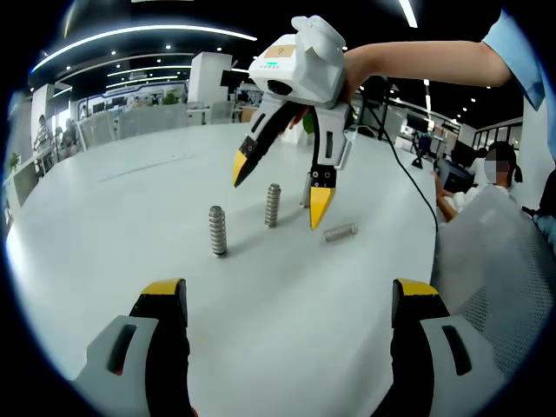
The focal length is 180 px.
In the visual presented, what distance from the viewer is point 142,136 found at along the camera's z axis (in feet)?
2.28

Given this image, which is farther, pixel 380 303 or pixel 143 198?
pixel 143 198

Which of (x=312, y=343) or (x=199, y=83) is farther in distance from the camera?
(x=199, y=83)

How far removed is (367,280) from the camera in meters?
0.18

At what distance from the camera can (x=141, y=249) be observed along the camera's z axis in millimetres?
164

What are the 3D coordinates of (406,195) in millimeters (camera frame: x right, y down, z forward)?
(326, -20, 420)

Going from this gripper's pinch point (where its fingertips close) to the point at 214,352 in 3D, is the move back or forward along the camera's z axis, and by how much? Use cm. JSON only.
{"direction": "back", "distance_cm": 2.0}

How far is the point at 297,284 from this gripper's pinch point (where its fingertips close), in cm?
5.7

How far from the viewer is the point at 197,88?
3.96 metres

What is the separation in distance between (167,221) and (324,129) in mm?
230

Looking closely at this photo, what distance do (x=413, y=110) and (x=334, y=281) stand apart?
20.811ft

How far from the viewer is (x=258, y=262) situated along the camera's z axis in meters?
0.19

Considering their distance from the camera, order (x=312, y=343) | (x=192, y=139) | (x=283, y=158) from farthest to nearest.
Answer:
(x=192, y=139) → (x=283, y=158) → (x=312, y=343)

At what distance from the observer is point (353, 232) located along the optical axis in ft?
0.80

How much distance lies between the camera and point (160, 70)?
11.901 ft

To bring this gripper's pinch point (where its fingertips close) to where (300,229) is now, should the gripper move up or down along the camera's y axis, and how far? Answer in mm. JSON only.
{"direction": "up", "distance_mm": 22}

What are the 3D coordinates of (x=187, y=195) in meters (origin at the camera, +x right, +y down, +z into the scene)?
(-0.167, -0.011, 0.280)

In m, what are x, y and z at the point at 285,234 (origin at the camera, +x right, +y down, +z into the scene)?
(0.000, 0.041, 0.232)

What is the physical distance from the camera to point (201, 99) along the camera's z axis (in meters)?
4.20

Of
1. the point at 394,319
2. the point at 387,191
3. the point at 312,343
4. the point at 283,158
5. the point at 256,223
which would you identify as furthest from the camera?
the point at 283,158

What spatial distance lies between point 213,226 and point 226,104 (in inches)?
134.52

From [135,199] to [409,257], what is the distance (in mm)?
454

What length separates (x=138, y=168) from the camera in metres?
0.35

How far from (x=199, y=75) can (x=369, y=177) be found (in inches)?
216.67

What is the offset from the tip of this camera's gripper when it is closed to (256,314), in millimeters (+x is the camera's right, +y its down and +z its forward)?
(-28, 36, 19)

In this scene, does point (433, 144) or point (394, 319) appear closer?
point (394, 319)

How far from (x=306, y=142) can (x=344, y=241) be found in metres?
0.57
